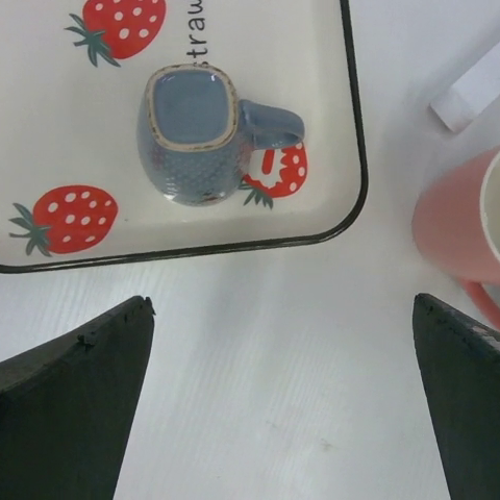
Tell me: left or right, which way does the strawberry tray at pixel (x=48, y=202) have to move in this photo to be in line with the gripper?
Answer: right
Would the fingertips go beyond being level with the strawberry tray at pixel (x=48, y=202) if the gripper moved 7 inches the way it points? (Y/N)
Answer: Y
